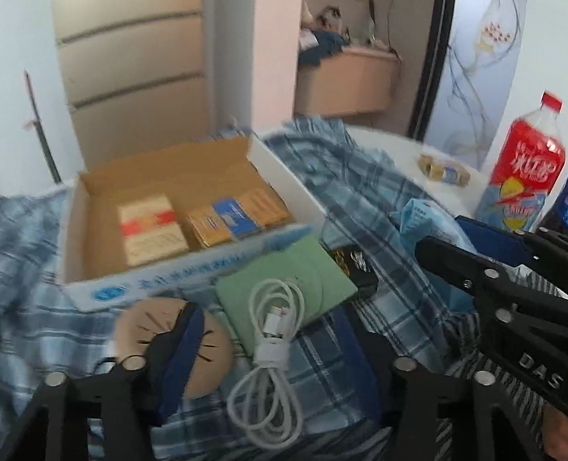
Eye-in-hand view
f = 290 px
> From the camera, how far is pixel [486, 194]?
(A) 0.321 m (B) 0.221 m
(A)
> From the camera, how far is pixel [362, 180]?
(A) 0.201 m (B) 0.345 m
(B)
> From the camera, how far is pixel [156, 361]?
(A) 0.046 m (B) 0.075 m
(B)
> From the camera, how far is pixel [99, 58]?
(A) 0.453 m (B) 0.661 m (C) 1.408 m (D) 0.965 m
(B)
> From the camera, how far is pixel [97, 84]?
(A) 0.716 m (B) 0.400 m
(A)
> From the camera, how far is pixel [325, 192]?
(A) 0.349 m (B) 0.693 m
(A)
